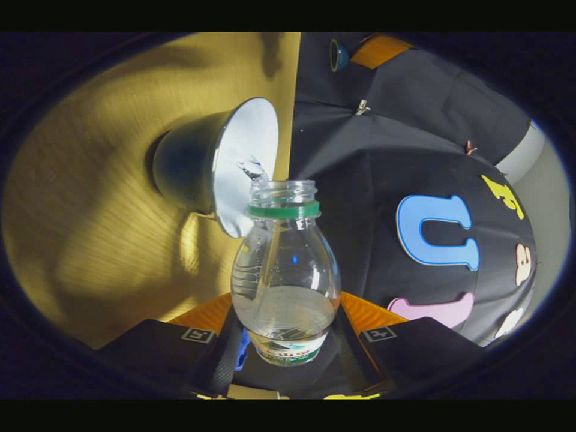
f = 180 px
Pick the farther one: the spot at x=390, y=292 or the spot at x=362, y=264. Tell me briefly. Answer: The farther one is the spot at x=362, y=264.
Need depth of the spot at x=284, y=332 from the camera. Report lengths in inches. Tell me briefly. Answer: Close to 3.3 inches.
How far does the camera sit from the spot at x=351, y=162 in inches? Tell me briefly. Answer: About 22.6 inches.
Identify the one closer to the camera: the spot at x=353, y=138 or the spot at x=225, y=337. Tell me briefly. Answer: The spot at x=225, y=337, by the look of it.
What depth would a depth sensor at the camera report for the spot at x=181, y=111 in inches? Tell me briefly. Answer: Roughly 3.2 inches.
